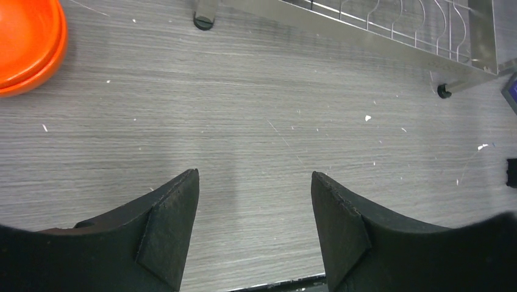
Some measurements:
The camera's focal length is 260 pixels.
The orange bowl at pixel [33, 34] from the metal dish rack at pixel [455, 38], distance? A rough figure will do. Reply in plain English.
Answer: Straight line: 58 cm.
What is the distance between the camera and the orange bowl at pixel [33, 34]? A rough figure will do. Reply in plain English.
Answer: The depth is 21 cm.
